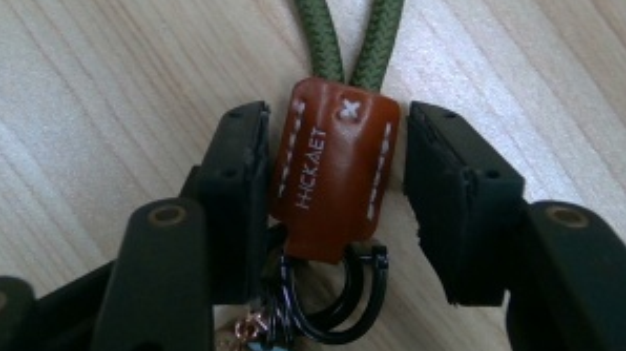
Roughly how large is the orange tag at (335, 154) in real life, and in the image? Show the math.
Actual size ≈ 3.8 cm
Edge pixels: (311, 258), (351, 86)
Apparent size = √((351 − 311)² + (258 − 86)²) = 177 px
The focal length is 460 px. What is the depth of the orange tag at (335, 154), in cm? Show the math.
Distance = focal length × actual size ÷ apparent size = 460 × 3.8 ÷ 177 = 9.9 cm
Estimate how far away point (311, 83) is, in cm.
9.8
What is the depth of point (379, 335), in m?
0.111
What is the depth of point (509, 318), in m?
0.070
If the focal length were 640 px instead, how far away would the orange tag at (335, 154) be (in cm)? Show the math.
Distance = focal length × actual size ÷ apparent size = 640 × 3.8 ÷ 177 = 13.7 cm
